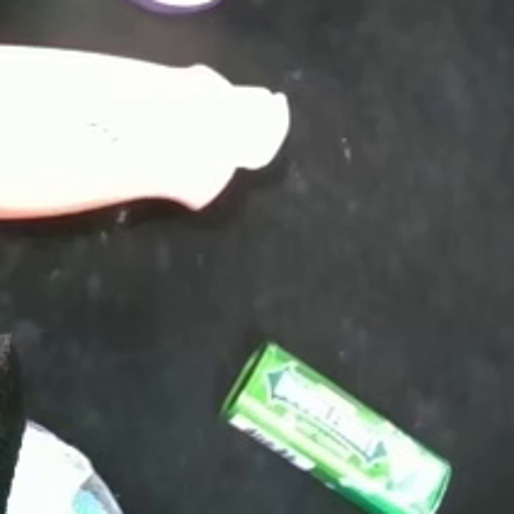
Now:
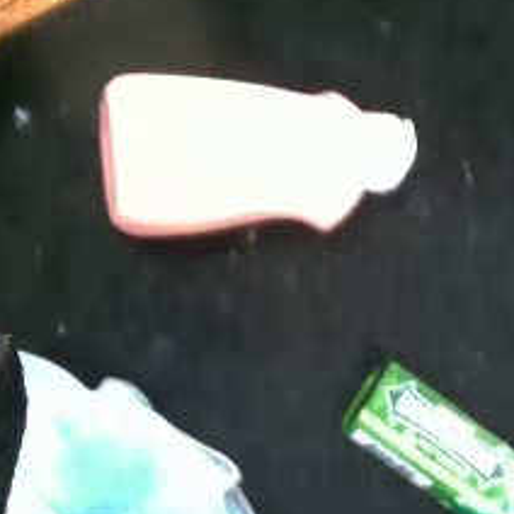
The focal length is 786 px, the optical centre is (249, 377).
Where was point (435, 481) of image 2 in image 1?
[317, 463]
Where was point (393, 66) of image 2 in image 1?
[266, 37]
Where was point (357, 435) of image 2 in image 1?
[237, 419]
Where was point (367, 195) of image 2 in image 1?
[241, 172]
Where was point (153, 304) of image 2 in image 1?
[16, 290]
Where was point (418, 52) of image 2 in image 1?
[292, 23]
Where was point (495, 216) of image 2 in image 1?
[374, 192]
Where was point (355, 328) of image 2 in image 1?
[233, 309]
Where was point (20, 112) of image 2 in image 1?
out of view
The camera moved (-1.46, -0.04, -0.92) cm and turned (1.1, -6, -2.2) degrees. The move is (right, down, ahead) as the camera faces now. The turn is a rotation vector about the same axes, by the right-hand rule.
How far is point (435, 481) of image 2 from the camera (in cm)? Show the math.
Match in image 1: (317, 463)
Lens distortion: small
Without the rotation = (317, 463) rotated by (-1.1, 6, 2.2) degrees = (398, 484)
Shift in x = 398 - 435 = -37 px
Pixels from centre = 398 - 249 = 149 px
Depth = (focal length · move right - pixels from centre · move ahead) / shift = (786 · (-1.46) - 149 · (-0.92)) / (-37) = (-1147.56 - (-137.08)) / (-37) = -1010.48 / (-37) = 27.3 cm
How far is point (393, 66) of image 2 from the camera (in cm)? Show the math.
Match in image 1: (266, 37)
Lens distortion: small
Without the rotation = (266, 37) rotated by (-1.1, 6, 2.2) degrees = (361, 54)
Shift in x = 361 - 393 = -32 px
Pixels from centre = 361 - 249 = 112 px
Depth = (focal length · move right - pixels from centre · move ahead) / shift = (786 · (-1.46) - 112 · (-0.92)) / (-32) = (-1147.56 - (-103.04)) / (-32) = -1044.52 / (-32) = 32.6 cm
